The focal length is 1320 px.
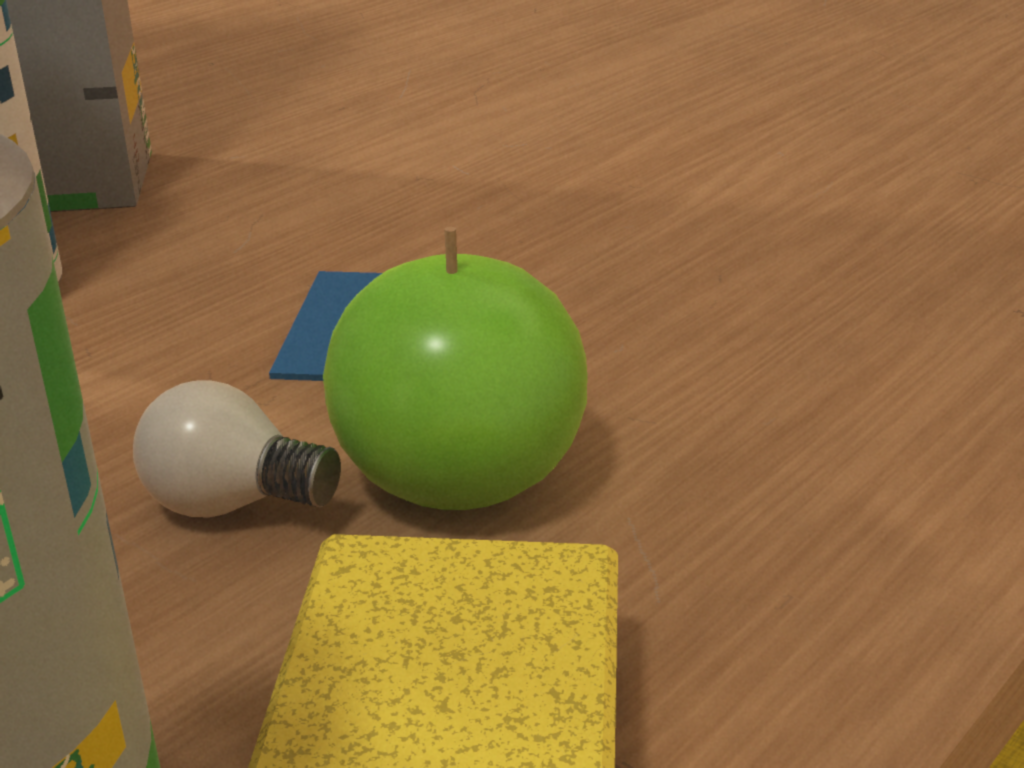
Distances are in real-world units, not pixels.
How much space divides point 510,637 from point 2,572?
106 mm

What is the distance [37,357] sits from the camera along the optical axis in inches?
5.66

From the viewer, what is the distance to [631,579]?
0.287 m

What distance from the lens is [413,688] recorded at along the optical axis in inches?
8.73

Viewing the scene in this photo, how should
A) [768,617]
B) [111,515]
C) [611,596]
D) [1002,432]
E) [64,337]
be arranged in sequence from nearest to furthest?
[64,337] < [611,596] < [768,617] < [111,515] < [1002,432]

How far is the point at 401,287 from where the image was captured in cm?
28.8

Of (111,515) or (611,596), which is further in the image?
(111,515)

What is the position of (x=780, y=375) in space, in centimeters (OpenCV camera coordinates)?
(7.3, -0.2, 36.0)

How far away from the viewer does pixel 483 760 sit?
208 mm

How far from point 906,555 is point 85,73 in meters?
0.305

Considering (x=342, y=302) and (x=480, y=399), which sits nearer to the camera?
(x=480, y=399)

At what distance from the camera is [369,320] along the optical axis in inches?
11.24

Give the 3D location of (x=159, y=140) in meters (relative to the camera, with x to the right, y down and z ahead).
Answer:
(-0.139, -0.096, 0.522)

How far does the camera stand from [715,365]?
0.365 metres

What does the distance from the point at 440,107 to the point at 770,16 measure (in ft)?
0.672

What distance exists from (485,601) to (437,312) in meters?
0.068

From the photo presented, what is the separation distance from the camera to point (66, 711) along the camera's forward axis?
0.160 meters
